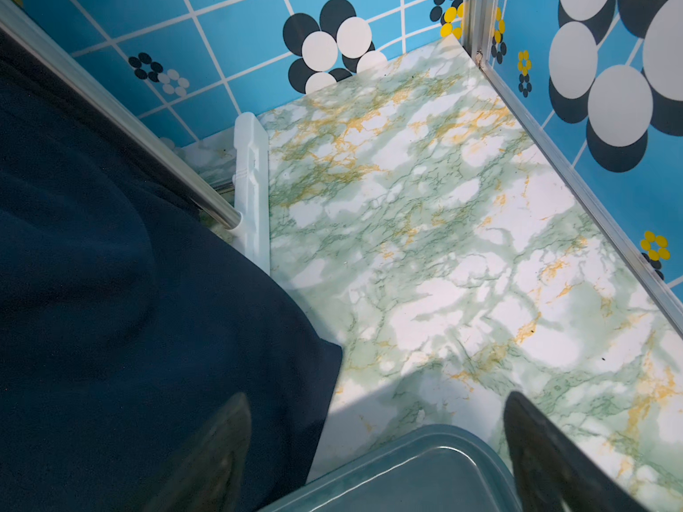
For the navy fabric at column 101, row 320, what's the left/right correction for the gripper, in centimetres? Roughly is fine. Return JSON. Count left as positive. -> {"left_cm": 15}
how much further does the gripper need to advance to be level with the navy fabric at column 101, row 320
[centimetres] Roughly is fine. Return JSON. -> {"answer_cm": 6}
